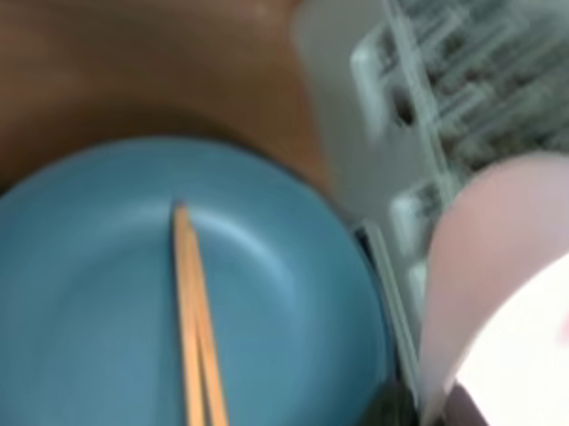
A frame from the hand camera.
Input: Would you say the surface at (196, 252) sits under 40 cm away from the camera? (yes/no)
Output: yes
Input: Next, the distance between the surface at (196, 252) and the surface at (393, 252). (Unit: centimetres) Answer in a sentence.
Output: Measured point to point, the surface at (196, 252) and the surface at (393, 252) are 10.9 cm apart.
Input: What is the Euclidean distance between the surface at (284, 100) and the surface at (53, 295)? (Unit: centimetres) Answer in a sentence.
Output: The actual distance between the surface at (284, 100) and the surface at (53, 295) is close to 18.4 cm.
Input: If I'm looking through this camera, how far away is the surface at (53, 295)? (Unit: centimetres) Answer in a sentence.
Output: The camera is separated from the surface at (53, 295) by 31.6 cm.
Input: How much farther than the surface at (87, 259) is the surface at (348, 92) from the camera? (Unit: centimetres) Answer in a sentence.
Output: Relative to the surface at (87, 259), the surface at (348, 92) is further back by 5.6 cm.
Input: Find the depth of the surface at (284, 100). (Unit: centimetres) Answer in a sentence.
Output: The distance between the lens and the surface at (284, 100) is 41.3 cm.
Input: the depth at the surface at (393, 252)? (Unit: centimetres) Answer in a sentence.
Output: Looking through the camera, the surface at (393, 252) is about 35.4 cm away.
